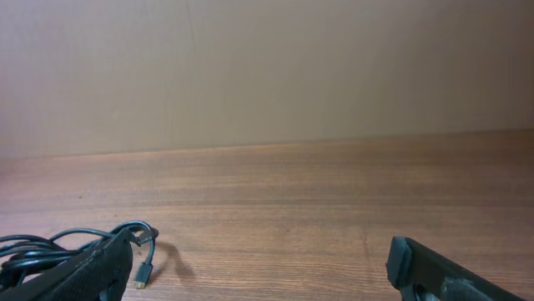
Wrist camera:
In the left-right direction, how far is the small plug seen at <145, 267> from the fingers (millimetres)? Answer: left by 148 mm
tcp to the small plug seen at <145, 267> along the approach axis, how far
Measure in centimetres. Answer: approx. 16.9 cm
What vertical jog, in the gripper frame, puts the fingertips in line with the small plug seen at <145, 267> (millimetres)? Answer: down by 200 mm
